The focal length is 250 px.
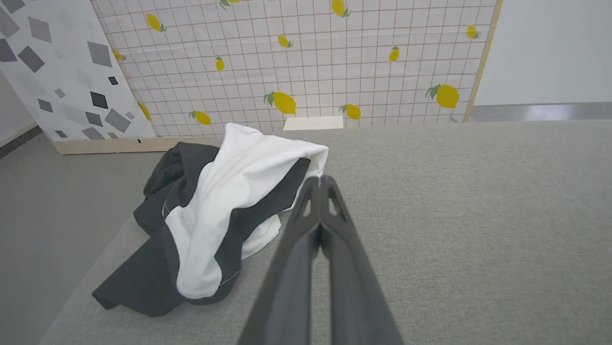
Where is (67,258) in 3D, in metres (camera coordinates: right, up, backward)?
(-0.731, -0.263, -0.753)

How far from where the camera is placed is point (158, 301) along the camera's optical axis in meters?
0.22

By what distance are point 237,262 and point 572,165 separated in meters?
0.42

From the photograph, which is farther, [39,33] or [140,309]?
[39,33]

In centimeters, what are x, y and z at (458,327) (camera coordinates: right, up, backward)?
(11.6, -11.8, -18.7)

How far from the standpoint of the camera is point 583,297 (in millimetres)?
188

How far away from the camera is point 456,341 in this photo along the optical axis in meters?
0.18

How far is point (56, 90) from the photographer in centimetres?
96.2

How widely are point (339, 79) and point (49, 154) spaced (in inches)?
59.11

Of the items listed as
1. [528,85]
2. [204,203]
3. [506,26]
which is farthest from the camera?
[528,85]

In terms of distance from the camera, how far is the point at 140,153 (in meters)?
1.15

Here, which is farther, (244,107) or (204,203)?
(244,107)

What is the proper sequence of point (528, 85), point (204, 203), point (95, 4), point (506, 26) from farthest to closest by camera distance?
point (528, 85), point (506, 26), point (95, 4), point (204, 203)

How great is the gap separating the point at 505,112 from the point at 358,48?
0.77 meters

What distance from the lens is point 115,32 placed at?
818mm

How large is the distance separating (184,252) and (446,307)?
0.718 ft

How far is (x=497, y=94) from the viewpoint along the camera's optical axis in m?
1.03

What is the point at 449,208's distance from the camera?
272 millimetres

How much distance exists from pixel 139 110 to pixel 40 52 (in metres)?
0.38

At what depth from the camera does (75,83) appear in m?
0.94

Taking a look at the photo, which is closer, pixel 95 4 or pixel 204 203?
pixel 204 203

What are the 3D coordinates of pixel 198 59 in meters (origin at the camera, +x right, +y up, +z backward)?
(-0.374, 0.394, -0.861)

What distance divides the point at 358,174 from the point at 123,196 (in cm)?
98.0
